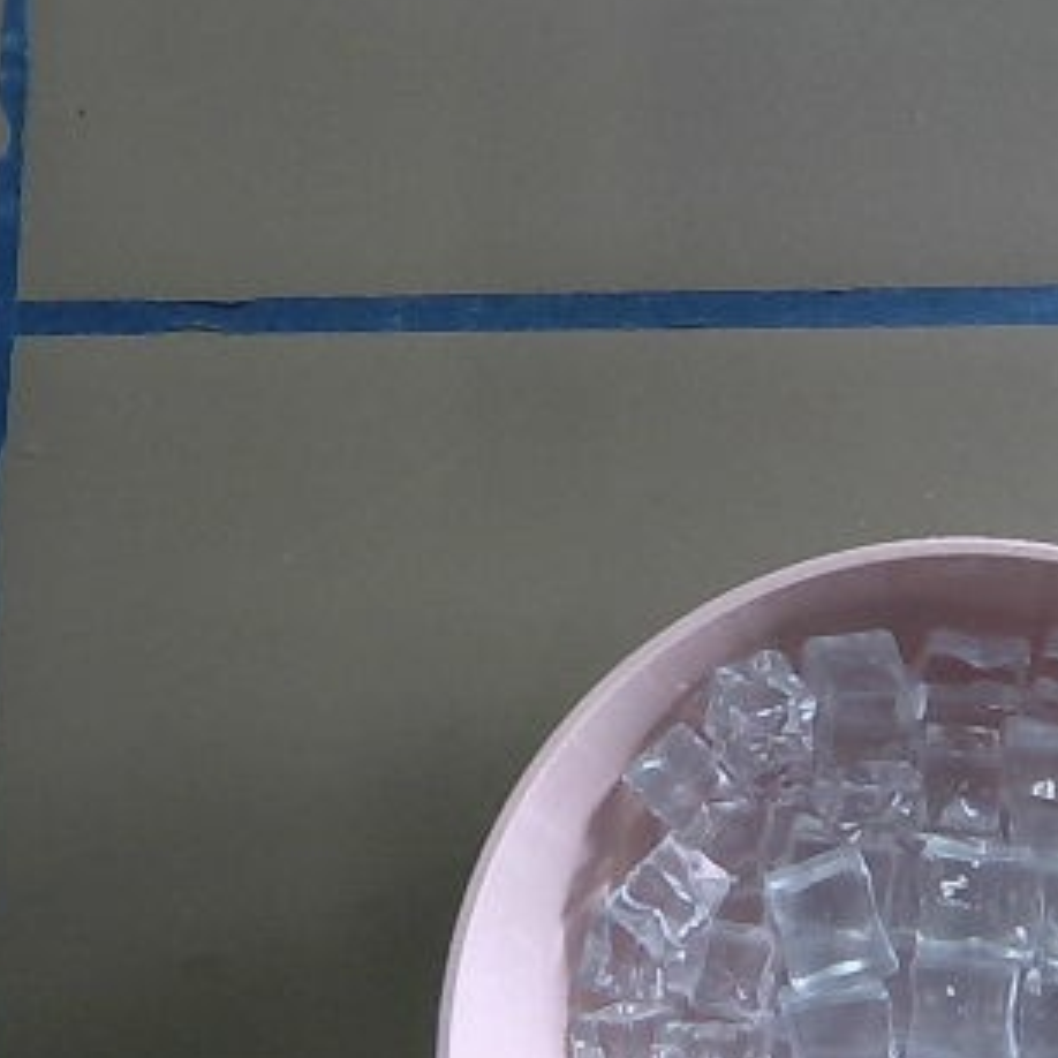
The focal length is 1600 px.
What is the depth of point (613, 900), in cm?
35.2
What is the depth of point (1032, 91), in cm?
40.8
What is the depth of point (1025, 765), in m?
0.342
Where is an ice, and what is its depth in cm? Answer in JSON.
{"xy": [821, 904], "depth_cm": 34.5}
